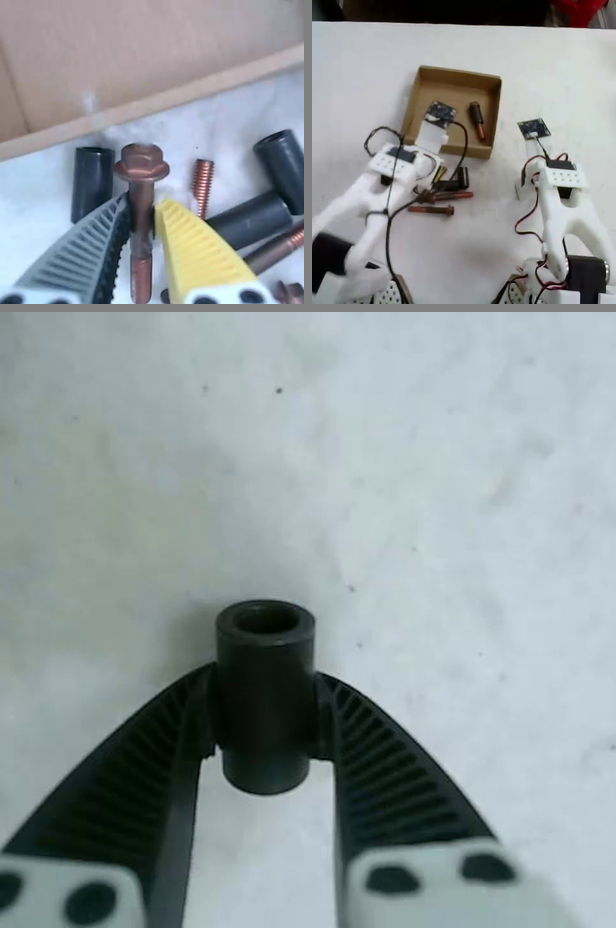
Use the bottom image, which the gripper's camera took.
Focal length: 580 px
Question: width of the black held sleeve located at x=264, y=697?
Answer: 1.9 centimeters.

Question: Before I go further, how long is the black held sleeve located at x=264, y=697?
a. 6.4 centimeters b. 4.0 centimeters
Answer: b

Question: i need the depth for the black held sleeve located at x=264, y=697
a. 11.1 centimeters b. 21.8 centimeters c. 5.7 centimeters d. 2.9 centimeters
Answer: a

